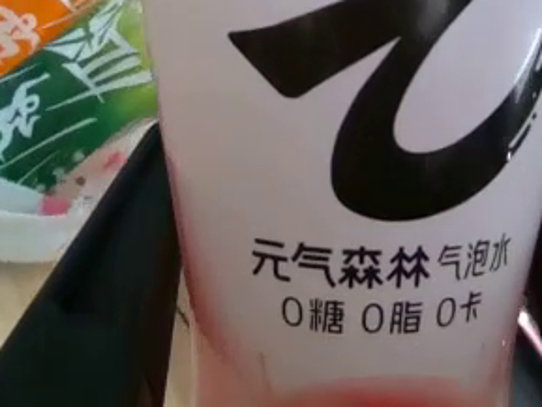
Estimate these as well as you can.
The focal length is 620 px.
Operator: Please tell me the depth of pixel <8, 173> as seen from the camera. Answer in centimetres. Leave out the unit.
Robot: 29.3
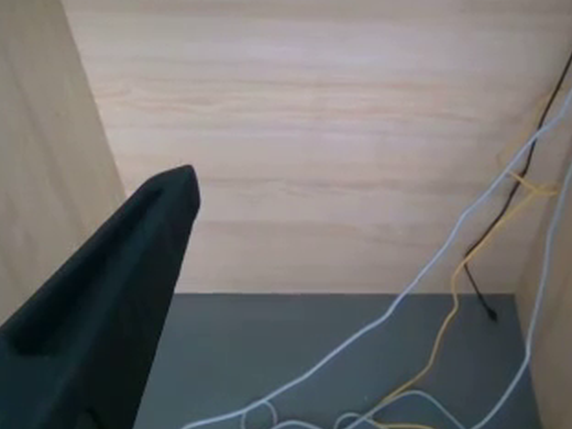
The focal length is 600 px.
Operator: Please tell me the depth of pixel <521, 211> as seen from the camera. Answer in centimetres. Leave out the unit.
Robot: 100.2
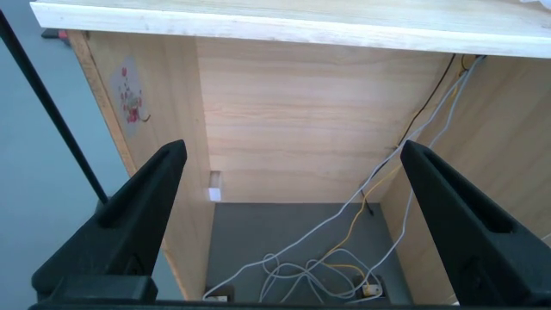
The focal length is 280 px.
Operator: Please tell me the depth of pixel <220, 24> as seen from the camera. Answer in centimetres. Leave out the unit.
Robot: 21.8
